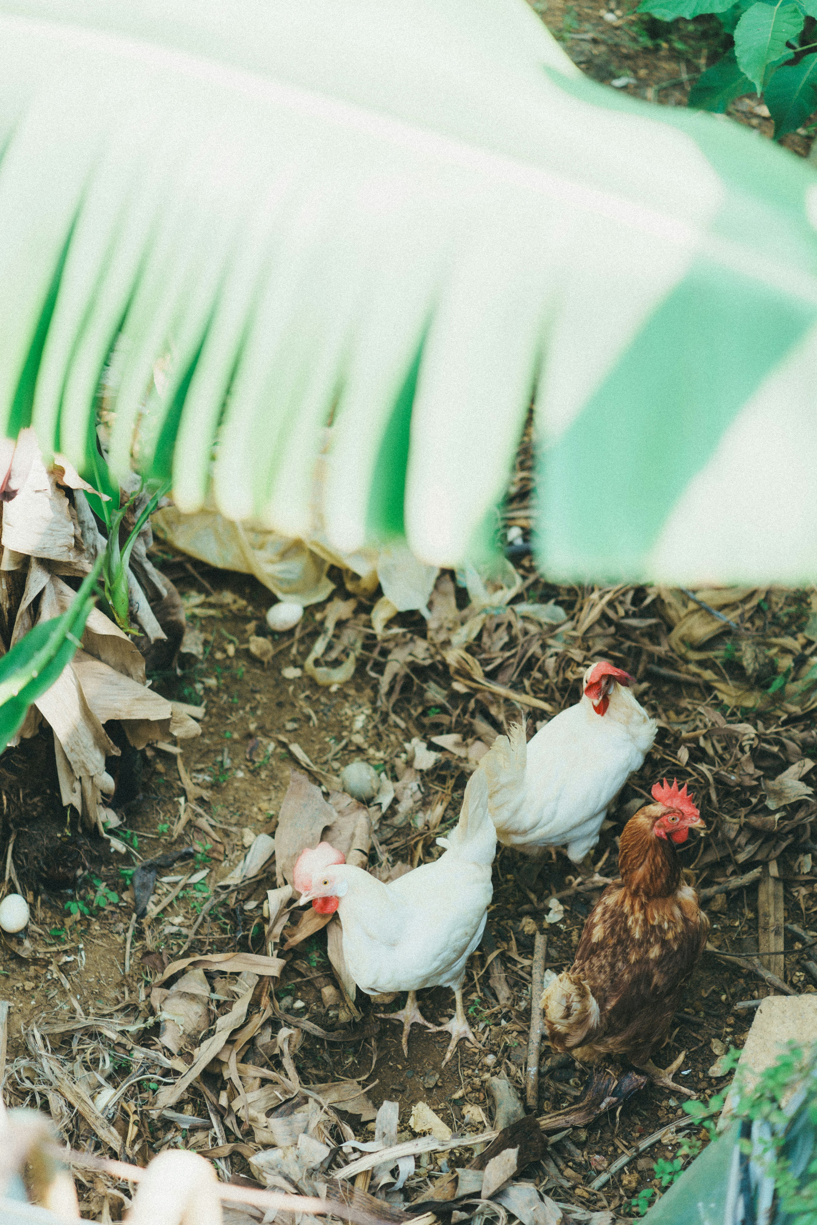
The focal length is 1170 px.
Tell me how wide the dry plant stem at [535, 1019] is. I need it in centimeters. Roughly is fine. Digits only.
2
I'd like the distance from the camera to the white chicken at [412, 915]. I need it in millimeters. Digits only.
1673
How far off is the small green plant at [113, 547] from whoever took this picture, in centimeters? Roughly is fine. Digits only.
164
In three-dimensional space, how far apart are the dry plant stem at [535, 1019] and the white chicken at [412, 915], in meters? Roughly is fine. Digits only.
0.24
